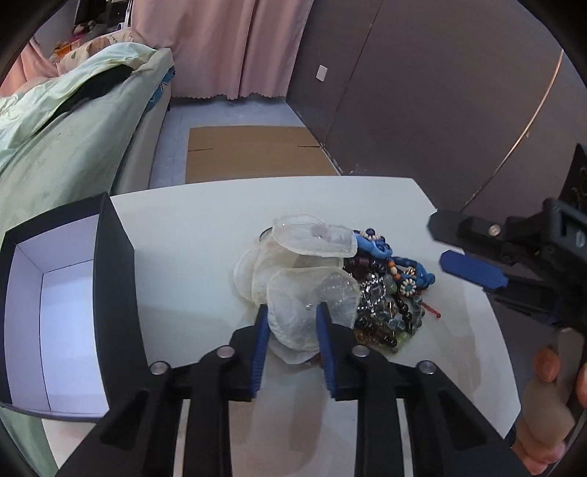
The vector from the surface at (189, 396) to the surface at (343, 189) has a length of 8.8 inches.
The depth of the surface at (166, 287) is 5.3 inches.
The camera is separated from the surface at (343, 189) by 9.0 inches.
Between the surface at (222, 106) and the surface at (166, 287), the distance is 60.0 inches.
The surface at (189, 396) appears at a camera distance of 2.5 inches.
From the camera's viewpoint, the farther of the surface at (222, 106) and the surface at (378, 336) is the surface at (222, 106).
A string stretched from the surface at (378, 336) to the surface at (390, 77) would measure 35.2 inches.
